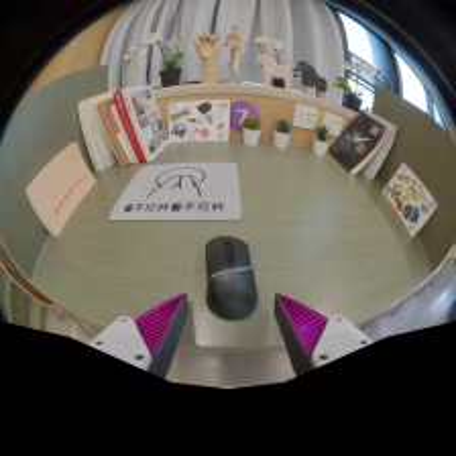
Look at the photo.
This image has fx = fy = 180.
The span of the black mouse located at (x=231, y=294) from edge to edge is 4.9 centimeters.
Between the smaller plant located at (x=281, y=125) and the black mouse located at (x=231, y=294), the object deeper in the scene is the smaller plant.
